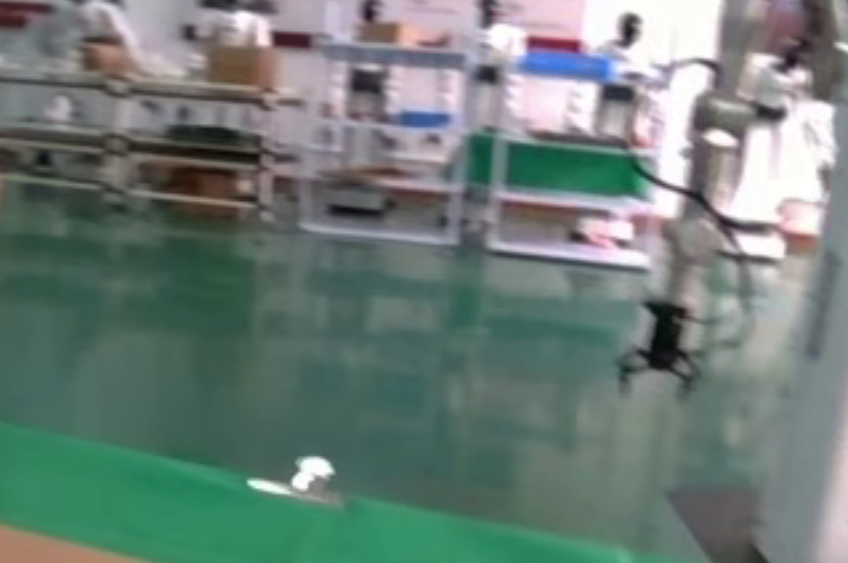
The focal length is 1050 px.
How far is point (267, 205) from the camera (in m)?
5.860
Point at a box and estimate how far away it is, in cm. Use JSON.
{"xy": [229, 65], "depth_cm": 561.8}
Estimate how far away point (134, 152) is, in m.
5.924
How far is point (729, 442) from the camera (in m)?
3.187
